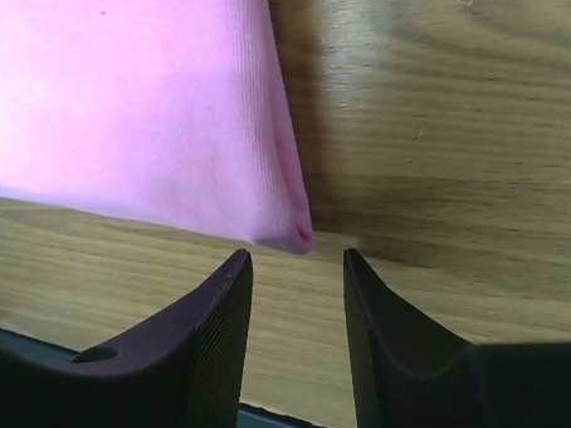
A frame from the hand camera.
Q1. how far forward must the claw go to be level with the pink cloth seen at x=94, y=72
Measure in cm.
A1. 3.0cm

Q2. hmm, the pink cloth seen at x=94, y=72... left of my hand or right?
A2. left

